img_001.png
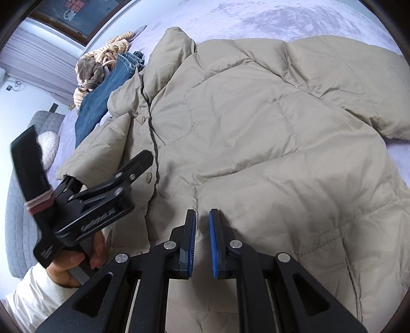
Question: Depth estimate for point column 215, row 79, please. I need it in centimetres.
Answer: 16.9 cm.

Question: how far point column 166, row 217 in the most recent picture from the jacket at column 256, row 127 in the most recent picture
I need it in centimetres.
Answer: 12.4 cm.

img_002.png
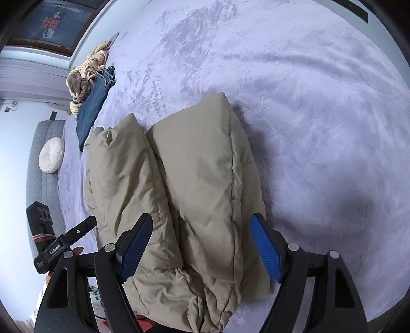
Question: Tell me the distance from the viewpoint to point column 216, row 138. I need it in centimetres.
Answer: 11.8 cm.

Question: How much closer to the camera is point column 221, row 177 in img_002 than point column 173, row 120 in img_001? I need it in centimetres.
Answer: 8.6 cm.

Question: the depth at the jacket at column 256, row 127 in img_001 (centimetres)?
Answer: 13.0 cm.

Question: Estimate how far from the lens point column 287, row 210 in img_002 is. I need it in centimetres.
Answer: 14.5 cm.

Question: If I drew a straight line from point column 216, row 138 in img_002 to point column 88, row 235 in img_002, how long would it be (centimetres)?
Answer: 74.8 cm.

